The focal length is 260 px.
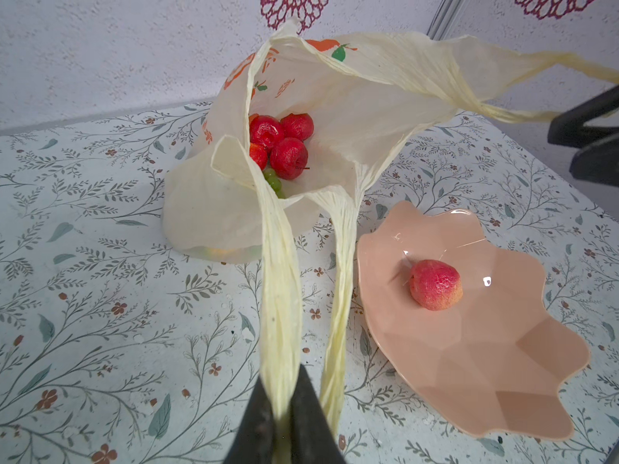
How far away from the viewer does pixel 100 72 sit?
0.396 meters

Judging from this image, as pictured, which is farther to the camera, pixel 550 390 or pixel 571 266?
pixel 571 266

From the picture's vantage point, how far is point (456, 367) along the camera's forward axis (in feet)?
1.031

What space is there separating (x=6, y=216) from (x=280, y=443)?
44.4 centimetres

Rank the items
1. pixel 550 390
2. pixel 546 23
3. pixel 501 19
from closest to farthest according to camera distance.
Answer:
pixel 550 390 → pixel 546 23 → pixel 501 19

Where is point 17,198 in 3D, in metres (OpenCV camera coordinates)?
(-0.385, -0.042, 0.308)

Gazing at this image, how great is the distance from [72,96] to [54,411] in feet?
1.442

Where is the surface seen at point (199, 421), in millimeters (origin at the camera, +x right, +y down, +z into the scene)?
(-105, 170, 242)

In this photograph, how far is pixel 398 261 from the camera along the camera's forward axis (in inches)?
14.64

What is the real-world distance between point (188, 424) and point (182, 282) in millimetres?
137

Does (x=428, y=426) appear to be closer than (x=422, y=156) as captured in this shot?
Yes

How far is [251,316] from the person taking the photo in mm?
302

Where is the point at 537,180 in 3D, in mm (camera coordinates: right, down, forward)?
(456, -97, 567)

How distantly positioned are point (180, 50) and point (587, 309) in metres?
0.754

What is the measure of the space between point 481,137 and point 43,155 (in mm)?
819

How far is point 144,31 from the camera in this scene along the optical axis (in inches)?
15.51

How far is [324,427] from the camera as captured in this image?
0.064 m

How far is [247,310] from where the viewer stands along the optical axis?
303 millimetres

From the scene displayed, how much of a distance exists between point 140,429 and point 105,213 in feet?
0.809

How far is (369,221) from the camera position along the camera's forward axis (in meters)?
0.414

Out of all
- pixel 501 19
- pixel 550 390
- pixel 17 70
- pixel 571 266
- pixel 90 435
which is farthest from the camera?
pixel 501 19

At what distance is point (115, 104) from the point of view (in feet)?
1.444

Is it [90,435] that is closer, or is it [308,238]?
[90,435]
